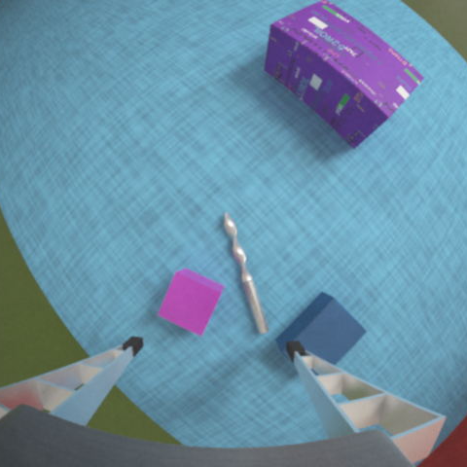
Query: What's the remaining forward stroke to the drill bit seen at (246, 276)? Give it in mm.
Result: About 37mm, forward only.
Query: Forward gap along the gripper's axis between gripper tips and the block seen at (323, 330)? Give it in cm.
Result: Looks like 1.0cm.
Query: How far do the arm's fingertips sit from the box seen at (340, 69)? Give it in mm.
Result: 216mm away.
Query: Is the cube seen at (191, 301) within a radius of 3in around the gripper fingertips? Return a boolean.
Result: True
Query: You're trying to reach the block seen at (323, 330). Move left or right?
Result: Right, no doubt.
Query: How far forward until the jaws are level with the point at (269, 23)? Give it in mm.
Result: Approx. 51mm.
